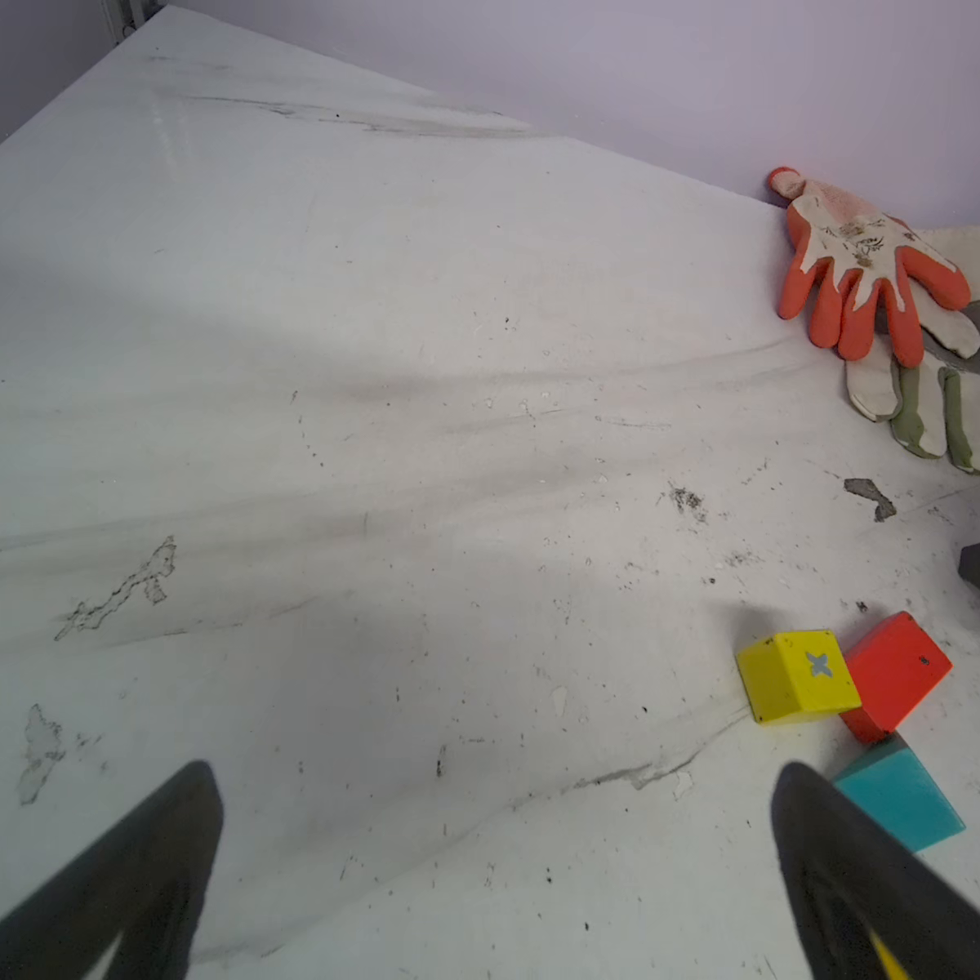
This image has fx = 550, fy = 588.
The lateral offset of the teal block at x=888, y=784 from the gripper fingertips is 15.1 centimeters right.
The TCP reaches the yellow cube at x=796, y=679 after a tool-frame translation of 11.8 centimeters right, 7.4 centimeters down and 9.9 centimeters forward.
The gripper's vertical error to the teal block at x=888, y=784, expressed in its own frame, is 10.5 centimeters down.
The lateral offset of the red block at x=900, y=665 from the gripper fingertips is 18.2 centimeters right.
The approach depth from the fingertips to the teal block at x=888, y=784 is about 7.8 centimeters.
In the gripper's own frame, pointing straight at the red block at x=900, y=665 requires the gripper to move down.
